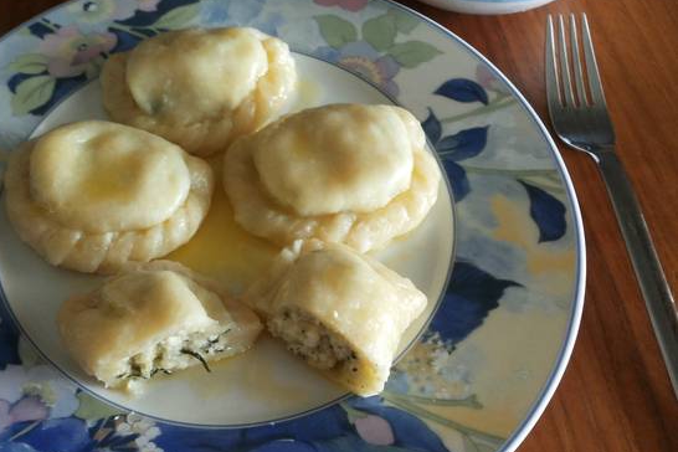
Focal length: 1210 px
What's the z-distance of the metal fork at x=599, y=144 from the camera?
[A] 12 inches [B] 18 inches
B
What's the z-distance of the dumpling at x=333, y=176 from the camera?
[A] 17 inches [B] 29 inches [C] 9 inches
A
What's the z-distance of the spot at pixel x=323, y=219 from the camera?
[A] 17 inches [B] 61 inches [C] 32 inches [D] 116 inches
A
What's the z-distance of the spot at pixel x=93, y=330 from the camera?
[A] 10 inches [B] 6 inches [C] 15 inches [D] 4 inches
C
What's the z-distance of the spot at pixel x=108, y=108 from the camera?
[A] 18 inches [B] 9 inches
A
